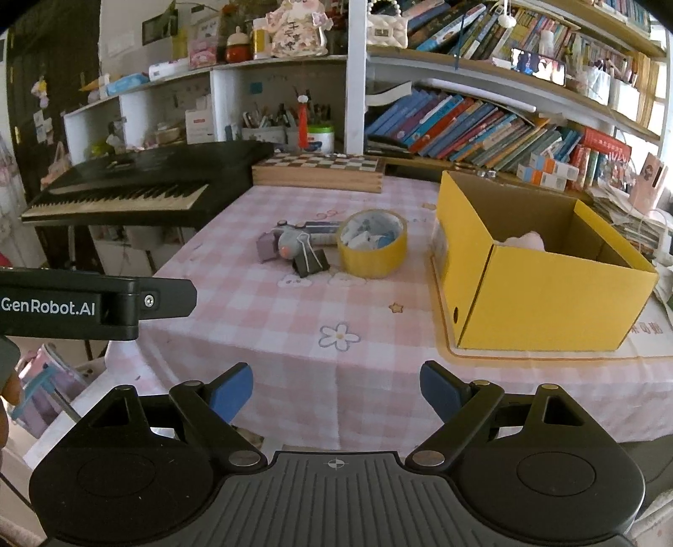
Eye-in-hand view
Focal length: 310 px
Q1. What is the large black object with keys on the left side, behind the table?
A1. An electronic keyboard

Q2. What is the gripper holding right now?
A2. Nothing

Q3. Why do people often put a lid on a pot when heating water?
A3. A lid keeps the heat in, so the water boils faster.

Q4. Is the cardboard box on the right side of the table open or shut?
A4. Open

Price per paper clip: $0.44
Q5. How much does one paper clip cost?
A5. $0.44

Q6. depth check: the black binder clip near 310,261 beyond the open yellow cardboard box near 547,294? True or false?
A6. true

